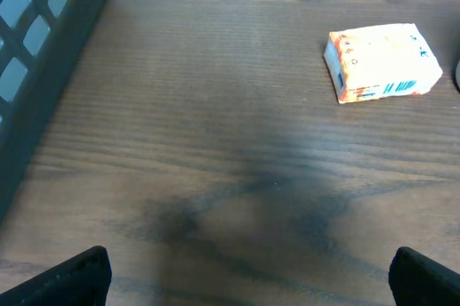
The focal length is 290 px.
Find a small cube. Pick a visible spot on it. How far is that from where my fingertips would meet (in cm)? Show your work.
Where the fingertips would meet: pixel (246, 262), depth: about 9.5 cm
Small cube: pixel (383, 63), depth: about 20.8 cm
Ahead = object depth - fingertip depth = 20.8 - 9.5 = 11.3 cm
Right of the fingertips: about 9.8 cm
Down from the fingertips: about -10.4 cm
Distance = sqrt(ahead^2 + right^2 + down^2) = sqrt(11.3^2 + 9.8^2 + (-10.4)^2) = 18.2 cm
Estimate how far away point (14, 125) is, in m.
0.187
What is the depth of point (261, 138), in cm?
21.5
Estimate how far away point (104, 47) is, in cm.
25.1
